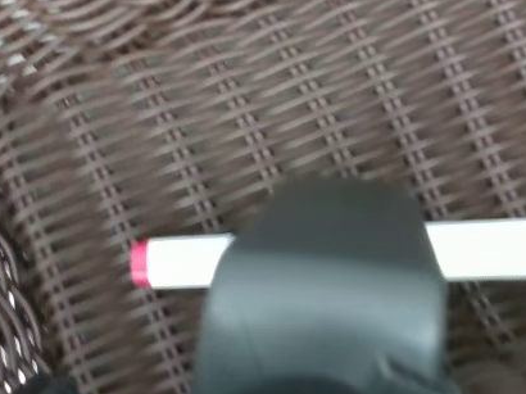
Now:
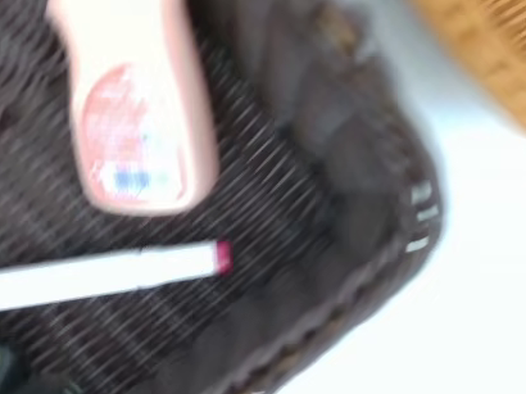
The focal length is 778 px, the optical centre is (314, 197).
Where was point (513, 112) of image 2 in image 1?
out of view
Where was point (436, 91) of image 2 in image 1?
out of view
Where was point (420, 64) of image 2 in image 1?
out of view
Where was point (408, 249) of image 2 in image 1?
out of view
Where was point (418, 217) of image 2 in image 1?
out of view
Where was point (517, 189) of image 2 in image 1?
out of view
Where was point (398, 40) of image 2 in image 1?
out of view
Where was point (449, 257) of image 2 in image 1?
out of view
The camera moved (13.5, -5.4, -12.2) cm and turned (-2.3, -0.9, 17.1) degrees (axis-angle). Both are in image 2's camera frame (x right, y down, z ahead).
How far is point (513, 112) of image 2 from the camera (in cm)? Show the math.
In image 1: out of view, so can't triangulate
Estimated depth ≈ 29.1 cm
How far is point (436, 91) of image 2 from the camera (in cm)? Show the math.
In image 1: out of view, so can't triangulate
Estimated depth ≈ 36.8 cm
